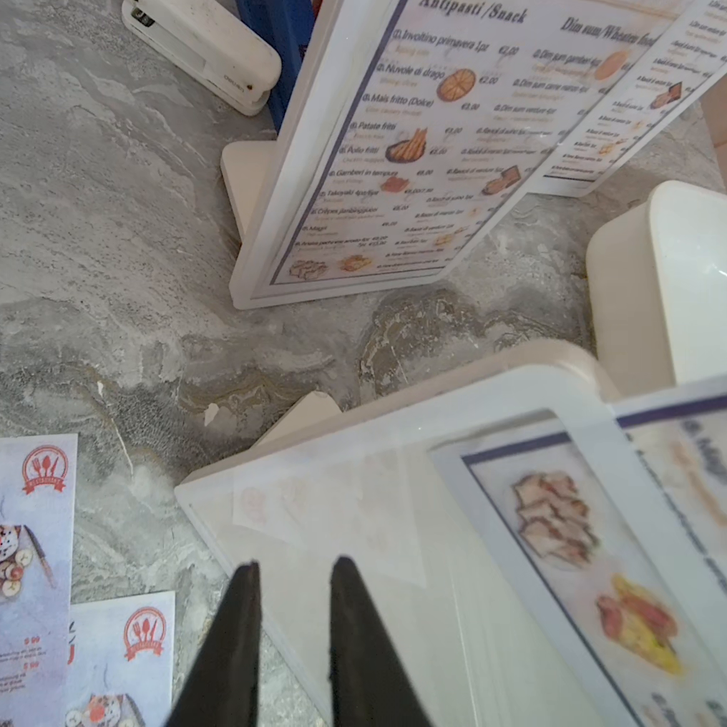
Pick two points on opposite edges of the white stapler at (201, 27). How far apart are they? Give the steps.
Physical span ≈ 4.4 cm
Opposite edges: (174, 62), (220, 4)
Apparent span = √((220 − 174)² + (62 − 4)²) = 74 px
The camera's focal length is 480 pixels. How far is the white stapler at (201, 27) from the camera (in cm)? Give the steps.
Depth = focal length × physical span ÷ apparent span = 480 × 4.4 ÷ 74 = 28.5 cm
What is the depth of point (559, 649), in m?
0.114
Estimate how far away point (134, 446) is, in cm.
25.8
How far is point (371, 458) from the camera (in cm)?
13.2
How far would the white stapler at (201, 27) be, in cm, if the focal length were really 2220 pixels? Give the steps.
Depth = focal length × physical span ÷ apparent span = 2220 × 4.4 ÷ 74 = 132.0 cm
